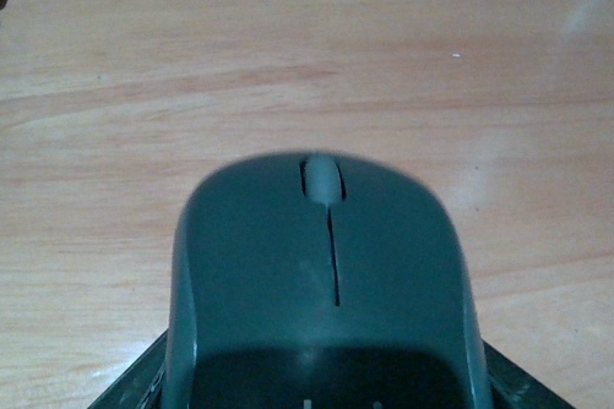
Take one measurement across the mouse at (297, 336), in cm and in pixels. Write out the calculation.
Real size ≈ 5.1 cm
Opposite edges: (168, 336), (478, 336)
Size in pixels = 478 - 168 = 310 px
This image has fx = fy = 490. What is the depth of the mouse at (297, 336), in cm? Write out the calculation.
Distance = focal length × real size / size in pixels = 490 × 5.1 / 310 = 8.1 cm
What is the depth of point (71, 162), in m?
0.158
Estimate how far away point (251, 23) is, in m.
0.217
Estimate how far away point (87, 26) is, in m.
0.205
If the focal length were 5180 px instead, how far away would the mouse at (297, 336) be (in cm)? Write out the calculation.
Distance = focal length × real size / size in pixels = 5180 × 5.1 / 310 = 85.2 cm
